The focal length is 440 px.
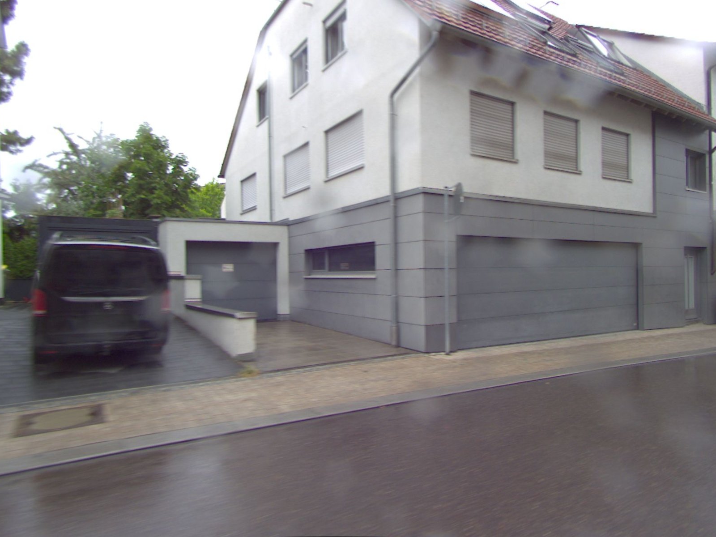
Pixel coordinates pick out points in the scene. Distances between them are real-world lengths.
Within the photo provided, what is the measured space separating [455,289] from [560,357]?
2198mm

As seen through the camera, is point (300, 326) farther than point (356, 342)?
Yes

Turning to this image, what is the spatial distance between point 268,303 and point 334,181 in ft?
14.6

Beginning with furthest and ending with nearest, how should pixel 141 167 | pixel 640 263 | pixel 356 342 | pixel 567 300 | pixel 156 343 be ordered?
pixel 141 167 > pixel 640 263 > pixel 567 300 > pixel 356 342 > pixel 156 343

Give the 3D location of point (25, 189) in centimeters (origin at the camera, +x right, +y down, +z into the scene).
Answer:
(-1376, -312, 1760)

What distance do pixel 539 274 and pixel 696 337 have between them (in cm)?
437

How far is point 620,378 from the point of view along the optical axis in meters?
12.1

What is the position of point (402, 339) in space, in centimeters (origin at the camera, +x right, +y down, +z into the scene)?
(86, 132, 858)

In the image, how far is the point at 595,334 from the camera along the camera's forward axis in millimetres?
10852

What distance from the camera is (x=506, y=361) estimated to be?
7614 millimetres

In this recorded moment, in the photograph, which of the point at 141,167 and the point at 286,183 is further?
the point at 141,167

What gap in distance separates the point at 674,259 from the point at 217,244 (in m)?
13.4

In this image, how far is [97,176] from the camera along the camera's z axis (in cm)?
1773

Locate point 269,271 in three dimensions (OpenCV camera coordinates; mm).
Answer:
(-2682, 100, 13185)

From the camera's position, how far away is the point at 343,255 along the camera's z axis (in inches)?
585

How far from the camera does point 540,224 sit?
33.4 feet

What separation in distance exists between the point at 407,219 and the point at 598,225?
6020 millimetres

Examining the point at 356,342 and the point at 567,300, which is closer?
the point at 356,342

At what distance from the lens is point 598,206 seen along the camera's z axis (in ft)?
37.4

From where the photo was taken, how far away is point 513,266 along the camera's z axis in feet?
32.3

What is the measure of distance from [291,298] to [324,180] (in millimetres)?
3724

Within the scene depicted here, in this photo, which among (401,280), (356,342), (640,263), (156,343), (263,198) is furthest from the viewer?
(263,198)

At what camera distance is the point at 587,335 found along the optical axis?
1078 cm
